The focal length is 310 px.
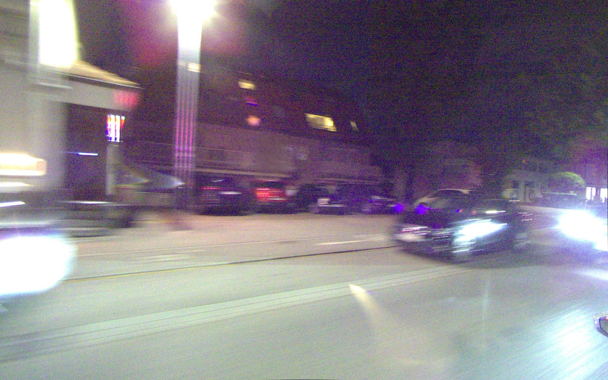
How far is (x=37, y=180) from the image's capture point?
6625 millimetres

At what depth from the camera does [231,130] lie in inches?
826

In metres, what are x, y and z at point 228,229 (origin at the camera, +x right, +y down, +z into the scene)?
(-2.23, 1.03, 8.93)

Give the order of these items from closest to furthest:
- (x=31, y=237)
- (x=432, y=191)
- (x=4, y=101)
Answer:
(x=31, y=237), (x=4, y=101), (x=432, y=191)

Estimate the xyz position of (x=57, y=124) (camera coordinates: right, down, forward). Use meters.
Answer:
(-6.45, -1.68, 8.09)

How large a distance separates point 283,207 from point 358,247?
24.9 ft

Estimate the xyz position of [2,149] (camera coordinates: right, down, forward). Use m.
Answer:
(-6.28, -0.85, 6.45)

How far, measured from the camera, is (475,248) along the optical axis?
7175 mm

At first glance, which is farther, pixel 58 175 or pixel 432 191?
pixel 432 191

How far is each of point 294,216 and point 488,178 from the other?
15238mm

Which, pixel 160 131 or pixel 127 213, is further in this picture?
pixel 160 131

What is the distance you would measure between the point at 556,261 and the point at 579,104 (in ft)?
28.4

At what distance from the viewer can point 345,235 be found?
906cm

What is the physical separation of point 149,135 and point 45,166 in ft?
56.0

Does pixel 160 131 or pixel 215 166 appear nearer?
pixel 215 166

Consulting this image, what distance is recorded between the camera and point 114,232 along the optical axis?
25.4ft

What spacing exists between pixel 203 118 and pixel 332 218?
1168 cm

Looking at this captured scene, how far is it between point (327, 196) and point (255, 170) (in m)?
7.28

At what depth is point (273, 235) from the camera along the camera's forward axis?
857 cm

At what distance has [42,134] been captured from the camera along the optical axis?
22.2ft

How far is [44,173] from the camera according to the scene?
681 cm

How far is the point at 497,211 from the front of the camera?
7724 millimetres

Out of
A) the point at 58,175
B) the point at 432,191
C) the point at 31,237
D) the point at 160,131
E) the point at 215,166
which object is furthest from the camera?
the point at 160,131
